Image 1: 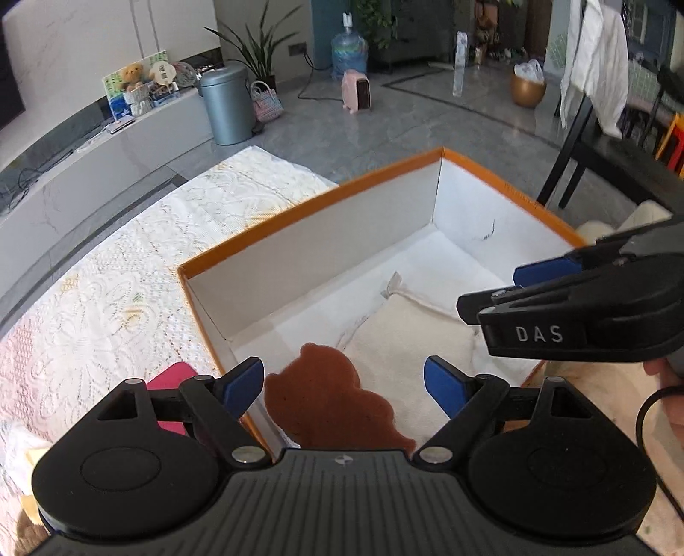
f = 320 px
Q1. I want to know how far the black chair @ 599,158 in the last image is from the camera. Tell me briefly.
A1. It's about 58 cm away.

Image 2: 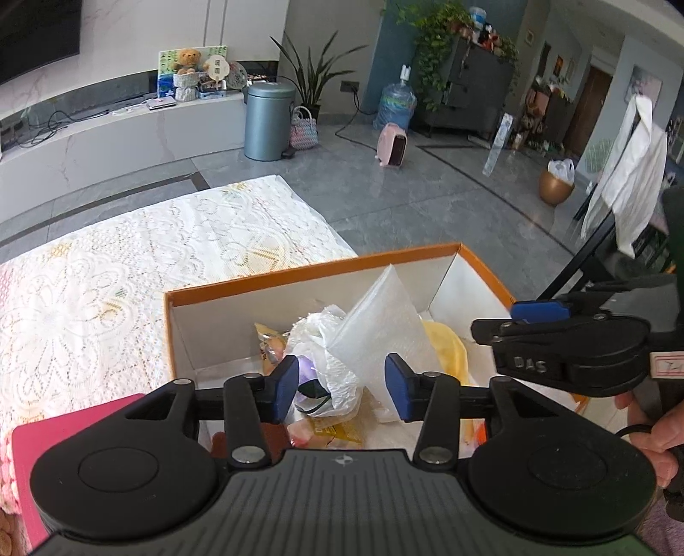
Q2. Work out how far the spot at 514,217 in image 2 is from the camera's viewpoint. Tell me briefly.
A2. Around 173 cm.

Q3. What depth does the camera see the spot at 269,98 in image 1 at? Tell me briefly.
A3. The depth is 162 cm.

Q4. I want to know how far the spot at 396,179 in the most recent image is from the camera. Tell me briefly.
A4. 172 cm or so.

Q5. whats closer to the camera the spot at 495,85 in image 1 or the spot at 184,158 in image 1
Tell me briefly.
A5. The spot at 184,158 in image 1 is closer to the camera.

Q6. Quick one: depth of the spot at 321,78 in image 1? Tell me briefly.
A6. About 220 cm from the camera.

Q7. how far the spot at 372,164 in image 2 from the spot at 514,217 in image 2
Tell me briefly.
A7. roughly 94 cm

